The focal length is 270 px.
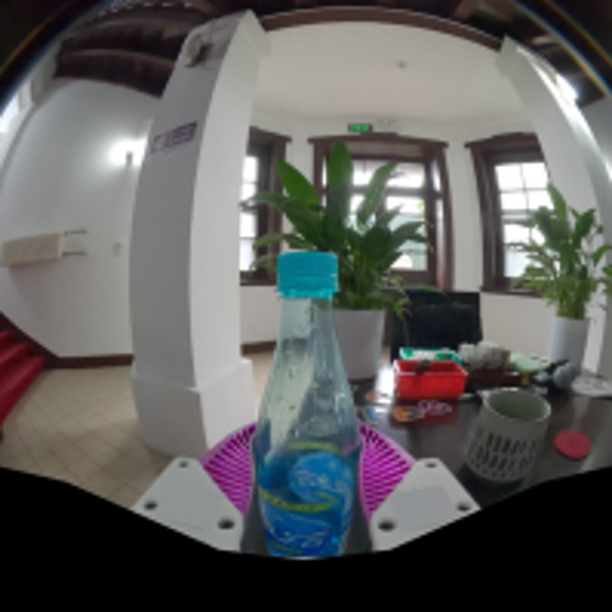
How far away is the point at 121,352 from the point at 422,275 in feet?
12.869

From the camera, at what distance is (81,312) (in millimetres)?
2157

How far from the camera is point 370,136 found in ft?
9.840

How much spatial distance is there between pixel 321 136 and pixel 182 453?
381.1 centimetres

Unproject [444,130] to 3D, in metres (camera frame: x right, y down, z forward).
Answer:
(1.891, -2.432, 2.704)

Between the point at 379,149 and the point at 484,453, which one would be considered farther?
the point at 379,149

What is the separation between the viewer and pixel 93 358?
7.461 feet

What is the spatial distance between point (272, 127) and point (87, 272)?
297.0 cm

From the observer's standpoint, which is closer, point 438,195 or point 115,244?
point 115,244

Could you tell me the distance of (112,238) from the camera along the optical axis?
2.342 m

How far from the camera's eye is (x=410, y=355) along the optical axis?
58.9 centimetres

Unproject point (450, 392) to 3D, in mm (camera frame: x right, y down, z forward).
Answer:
(276, 162, 441)

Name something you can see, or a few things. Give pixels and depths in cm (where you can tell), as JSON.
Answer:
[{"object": "white pillar", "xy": [186, 266], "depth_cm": 104.3}, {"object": "potted plant", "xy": [352, 266], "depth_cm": 56.6}, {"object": "dark table", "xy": [453, 435], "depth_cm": 31.9}, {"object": "clear plastic water bottle", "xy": [309, 404]}]

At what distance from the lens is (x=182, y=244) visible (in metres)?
1.036

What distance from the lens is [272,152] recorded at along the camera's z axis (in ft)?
10.677

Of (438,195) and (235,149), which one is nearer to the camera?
(235,149)

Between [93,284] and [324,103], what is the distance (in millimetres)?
3460

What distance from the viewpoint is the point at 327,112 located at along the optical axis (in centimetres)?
288.3
